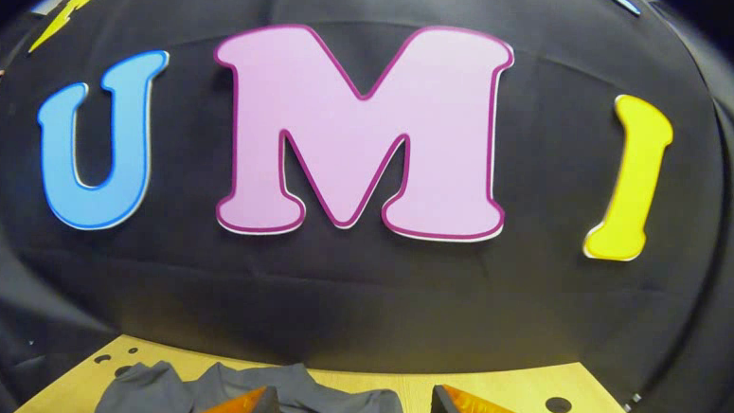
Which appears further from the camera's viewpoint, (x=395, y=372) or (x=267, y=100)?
(x=395, y=372)

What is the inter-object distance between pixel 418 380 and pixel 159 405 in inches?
18.29

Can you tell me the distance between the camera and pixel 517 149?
0.33 metres

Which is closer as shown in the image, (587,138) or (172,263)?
(587,138)

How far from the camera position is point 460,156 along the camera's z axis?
327 mm

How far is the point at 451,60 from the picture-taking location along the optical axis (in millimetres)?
300

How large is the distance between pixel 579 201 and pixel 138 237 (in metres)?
0.63

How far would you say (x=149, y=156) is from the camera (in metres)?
0.32

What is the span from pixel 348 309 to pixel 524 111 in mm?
376

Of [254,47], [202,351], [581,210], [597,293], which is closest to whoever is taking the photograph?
[254,47]

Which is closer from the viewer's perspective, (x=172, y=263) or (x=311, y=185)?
(x=311, y=185)

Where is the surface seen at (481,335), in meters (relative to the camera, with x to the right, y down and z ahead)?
(0.187, 0.223, 0.416)

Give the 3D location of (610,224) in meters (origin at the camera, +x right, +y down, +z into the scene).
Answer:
(0.369, 0.007, 0.353)

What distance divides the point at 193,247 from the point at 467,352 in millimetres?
466

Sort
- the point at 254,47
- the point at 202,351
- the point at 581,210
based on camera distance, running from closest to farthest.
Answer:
the point at 254,47 → the point at 581,210 → the point at 202,351

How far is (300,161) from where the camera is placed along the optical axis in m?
0.33

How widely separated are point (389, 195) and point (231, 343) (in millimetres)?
391

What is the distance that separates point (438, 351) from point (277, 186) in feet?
1.24

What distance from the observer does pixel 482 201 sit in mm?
339

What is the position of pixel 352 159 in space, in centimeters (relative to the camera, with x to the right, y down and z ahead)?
(-1.5, -5.8, 32.8)

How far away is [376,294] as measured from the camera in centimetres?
38.9

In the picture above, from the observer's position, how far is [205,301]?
40.0 cm

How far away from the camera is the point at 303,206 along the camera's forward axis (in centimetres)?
34.4
